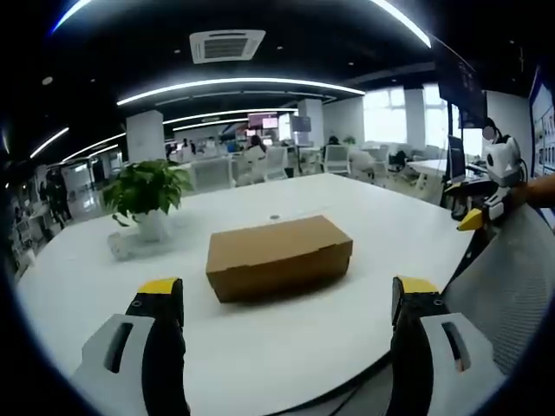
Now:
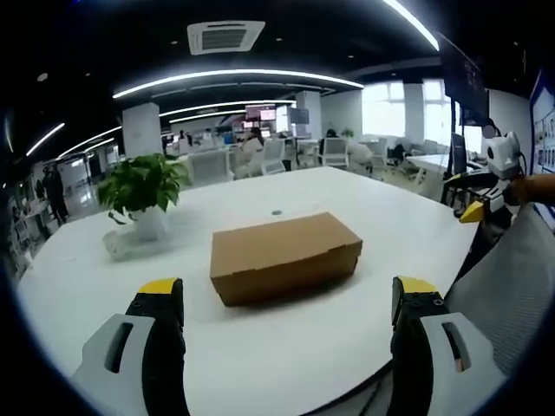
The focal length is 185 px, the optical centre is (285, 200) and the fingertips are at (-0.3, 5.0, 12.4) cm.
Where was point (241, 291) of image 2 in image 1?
[236, 287]
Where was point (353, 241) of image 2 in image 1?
[343, 240]
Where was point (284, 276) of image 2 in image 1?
[278, 273]
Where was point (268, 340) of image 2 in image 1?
[262, 334]
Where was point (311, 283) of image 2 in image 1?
[306, 282]
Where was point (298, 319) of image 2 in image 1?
[292, 315]
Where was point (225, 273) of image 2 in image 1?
[219, 269]
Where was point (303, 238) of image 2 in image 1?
[296, 238]
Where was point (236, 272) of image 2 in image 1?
[230, 267]
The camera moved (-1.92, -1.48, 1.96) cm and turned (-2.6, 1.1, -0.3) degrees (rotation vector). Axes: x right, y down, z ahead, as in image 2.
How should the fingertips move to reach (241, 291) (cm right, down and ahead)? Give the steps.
Match in image 1: (236, 287)
Lens distortion: too large to triangulate
Depth by eye: about 30.2 cm
Right of the camera: about -8.1 cm
Down from the camera: about 16.7 cm
Offset = (right, down, depth) - fingertips = (-8.1, 16.7, 30.2) - (-0.3, 5.0, 12.4) = (-7.8, 11.7, 17.8) cm
Between the fingers? no
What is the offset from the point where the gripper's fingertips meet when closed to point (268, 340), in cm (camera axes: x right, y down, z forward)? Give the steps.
Match in image 1: (262, 334)
Lens distortion: too large to triangulate
Depth by eye: about 24.4 cm
Right of the camera: about -2.9 cm
Down from the camera: about 23.5 cm
Offset = (right, down, depth) - fingertips = (-2.9, 23.5, 24.4) - (-0.3, 5.0, 12.4) = (-2.6, 18.5, 12.0) cm
Between the fingers? no
